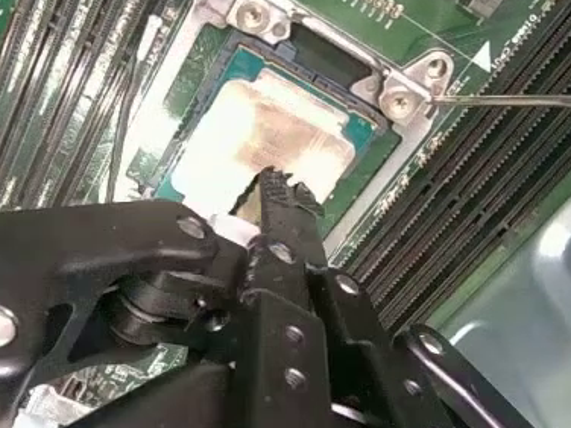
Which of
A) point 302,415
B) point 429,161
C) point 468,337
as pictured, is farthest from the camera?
point 468,337

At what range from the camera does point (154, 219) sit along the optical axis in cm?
10.7

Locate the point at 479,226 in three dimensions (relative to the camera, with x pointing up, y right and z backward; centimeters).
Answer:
(-0.4, 6.1, -19.7)

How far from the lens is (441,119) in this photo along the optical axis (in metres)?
0.179

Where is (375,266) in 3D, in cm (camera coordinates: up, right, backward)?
(-1.7, 3.0, -20.2)

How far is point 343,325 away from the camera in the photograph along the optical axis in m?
0.110

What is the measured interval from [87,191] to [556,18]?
13.9 cm

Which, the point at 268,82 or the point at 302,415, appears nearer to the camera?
the point at 302,415

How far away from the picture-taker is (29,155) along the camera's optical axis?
0.570ft

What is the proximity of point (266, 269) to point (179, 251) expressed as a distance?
0.062 ft

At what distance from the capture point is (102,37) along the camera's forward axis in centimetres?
15.9

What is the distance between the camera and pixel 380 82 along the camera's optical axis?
0.170 meters

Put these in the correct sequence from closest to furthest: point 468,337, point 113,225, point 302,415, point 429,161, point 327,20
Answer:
point 302,415
point 113,225
point 327,20
point 429,161
point 468,337

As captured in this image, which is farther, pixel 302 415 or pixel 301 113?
pixel 301 113

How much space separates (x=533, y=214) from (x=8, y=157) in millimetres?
163

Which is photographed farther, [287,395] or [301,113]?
[301,113]

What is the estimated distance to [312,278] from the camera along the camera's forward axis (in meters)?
0.128

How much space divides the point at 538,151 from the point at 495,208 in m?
0.021

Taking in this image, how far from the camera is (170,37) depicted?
0.161 meters

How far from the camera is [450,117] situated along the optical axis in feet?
0.589

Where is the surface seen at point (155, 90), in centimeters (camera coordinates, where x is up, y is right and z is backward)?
(3.4, -3.6, -16.8)

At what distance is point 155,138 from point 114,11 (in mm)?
36

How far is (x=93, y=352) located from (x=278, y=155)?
90mm
